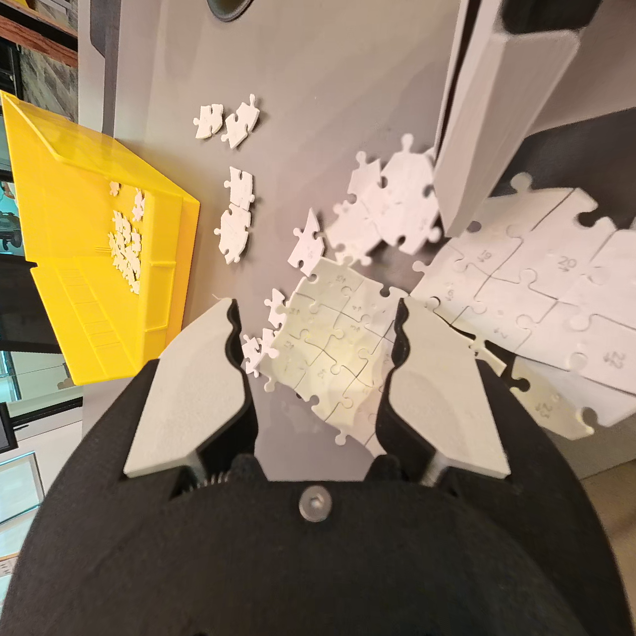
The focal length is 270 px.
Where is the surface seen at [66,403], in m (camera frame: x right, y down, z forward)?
(-1.219, 0.416, 1.291)

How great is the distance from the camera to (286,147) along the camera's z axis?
0.18 m

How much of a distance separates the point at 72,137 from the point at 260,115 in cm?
20.5

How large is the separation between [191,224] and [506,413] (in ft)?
0.94

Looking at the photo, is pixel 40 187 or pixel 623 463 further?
pixel 40 187

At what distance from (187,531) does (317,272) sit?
114mm

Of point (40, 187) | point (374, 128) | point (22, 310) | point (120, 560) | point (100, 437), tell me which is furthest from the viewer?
point (22, 310)

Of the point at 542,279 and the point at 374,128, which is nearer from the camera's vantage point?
the point at 542,279

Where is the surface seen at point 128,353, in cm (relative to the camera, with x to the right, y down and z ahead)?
(-22.2, 4.1, 31.2)

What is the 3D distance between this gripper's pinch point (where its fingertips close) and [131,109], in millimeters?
387

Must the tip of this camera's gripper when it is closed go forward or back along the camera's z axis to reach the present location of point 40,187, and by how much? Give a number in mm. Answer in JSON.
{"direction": "forward", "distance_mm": 219}

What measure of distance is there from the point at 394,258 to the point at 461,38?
84 millimetres

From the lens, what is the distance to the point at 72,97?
2.73 m

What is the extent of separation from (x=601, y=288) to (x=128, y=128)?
48.2cm

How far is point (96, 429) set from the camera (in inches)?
2.59

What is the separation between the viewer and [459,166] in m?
0.08

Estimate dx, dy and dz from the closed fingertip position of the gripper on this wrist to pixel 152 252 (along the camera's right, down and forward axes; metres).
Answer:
(-0.147, -0.047, 0.093)

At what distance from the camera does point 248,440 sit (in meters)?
0.08

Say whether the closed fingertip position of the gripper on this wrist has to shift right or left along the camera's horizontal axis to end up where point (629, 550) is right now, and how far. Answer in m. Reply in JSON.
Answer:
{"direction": "right", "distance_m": 0.138}

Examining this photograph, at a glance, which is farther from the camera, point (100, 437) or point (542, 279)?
point (542, 279)

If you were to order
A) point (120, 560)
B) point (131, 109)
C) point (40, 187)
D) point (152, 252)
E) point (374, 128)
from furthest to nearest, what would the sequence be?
point (40, 187) > point (131, 109) > point (152, 252) > point (374, 128) > point (120, 560)

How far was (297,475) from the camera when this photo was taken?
0.743ft

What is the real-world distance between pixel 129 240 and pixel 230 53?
29.2 cm

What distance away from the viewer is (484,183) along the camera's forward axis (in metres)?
0.08

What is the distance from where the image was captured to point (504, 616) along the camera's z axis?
3.7cm

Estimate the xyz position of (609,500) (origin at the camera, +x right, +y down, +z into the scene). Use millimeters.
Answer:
(117, 73, 107)

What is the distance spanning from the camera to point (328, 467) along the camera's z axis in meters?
0.20
